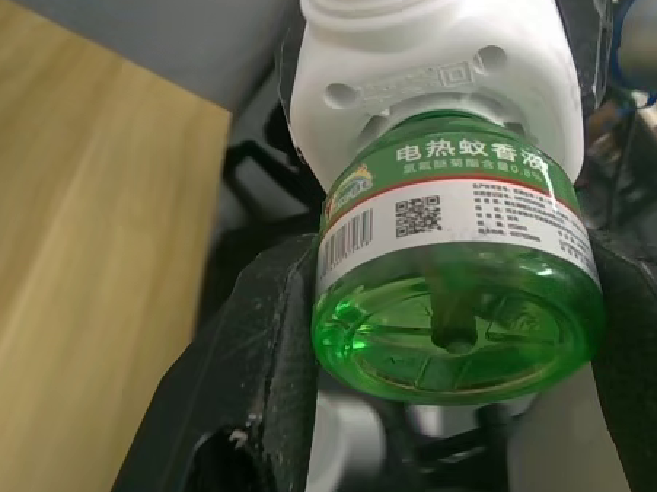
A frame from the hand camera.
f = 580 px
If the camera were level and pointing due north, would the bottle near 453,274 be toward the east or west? East
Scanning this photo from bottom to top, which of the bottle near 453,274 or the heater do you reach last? The heater
